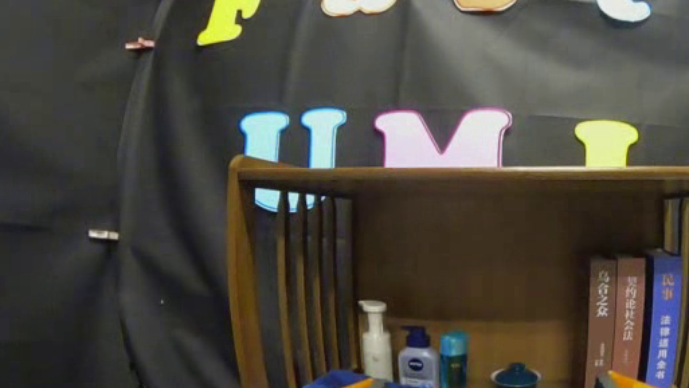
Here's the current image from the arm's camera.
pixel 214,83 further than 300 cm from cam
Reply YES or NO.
NO.
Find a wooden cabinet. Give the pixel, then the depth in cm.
502,300, 69 cm
